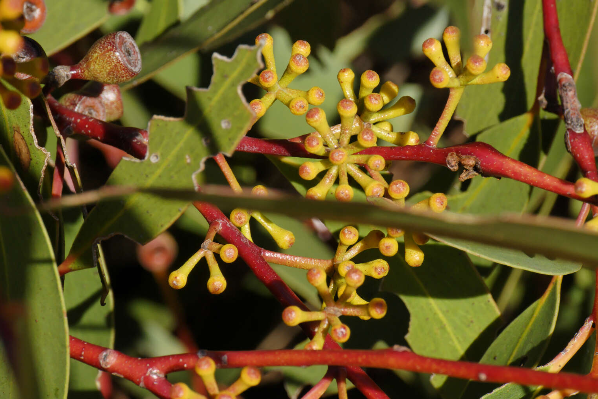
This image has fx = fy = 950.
Depth reading at the wrinkled brown capsule at (104, 61)? (Unit: inches) Roughly is fine. Digits only. Answer: 6
depth from camera for the cluster of flower buds at (365, 132)
(Unit: inches) Roughly is fine. Digits only. Answer: 5
